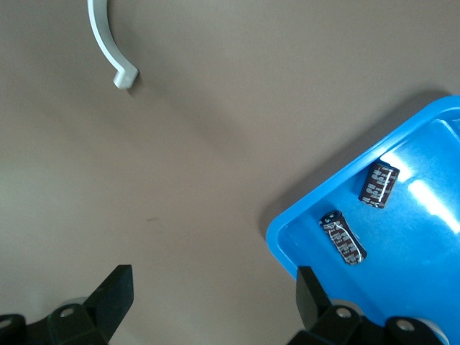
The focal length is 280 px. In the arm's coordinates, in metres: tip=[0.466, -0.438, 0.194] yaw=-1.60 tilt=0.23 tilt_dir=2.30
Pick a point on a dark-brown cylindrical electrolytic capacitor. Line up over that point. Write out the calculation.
Dark-brown cylindrical electrolytic capacitor: pixel (382, 175)
Where the gripper would land: (250, 186)
Error right in the image: about 0.145 m
Error up in the image: about 0.026 m
Image right, in the arm's axes = (cos(yaw), sin(yaw)) = (cos(-1.60), sin(-1.60)) = (-0.029, -1.000)
Image up, in the arm's axes = (-sin(yaw), cos(yaw)) = (1.000, -0.029)
Move = error right * image right + error up * image up = 0.145 * (-0.029, -1.000) + 0.026 * (1.000, -0.029) = (0.022, -0.146) m
New position = tip + move = (0.466, -0.438) + (0.022, -0.146) = (0.488, -0.584) m
Length of the move = sqrt(0.022^2 + (-0.146)^2) = 0.148 m
Lined up to begin with (within 0.02 m)? 0.148 >= 0.02, so no
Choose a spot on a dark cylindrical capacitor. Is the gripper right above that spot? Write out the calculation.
Dark cylindrical capacitor: pixel (333, 223)
Where the gripper would land: (250, 186)
Error right in the image: about 0.099 m
Error up in the image: about -0.031 m
Image right, in the arm's axes = (cos(yaw), sin(yaw)) = (cos(-1.60), sin(-1.60)) = (-0.029, -1.000)
Image up, in the arm's axes = (-sin(yaw), cos(yaw)) = (1.000, -0.029)
Move = error right * image right + error up * image up = 0.099 * (-0.029, -1.000) + (-0.031) * (1.000, -0.029) = (-0.034, -0.098) m
New position = tip + move = (0.466, -0.438) + (-0.034, -0.098) = (0.432, -0.536) m
Length of the move = sqrt((-0.034)^2 + (-0.098)^2) = 0.104 m
Lined up (within 0.02 m)? 0.104 >= 0.02, so no
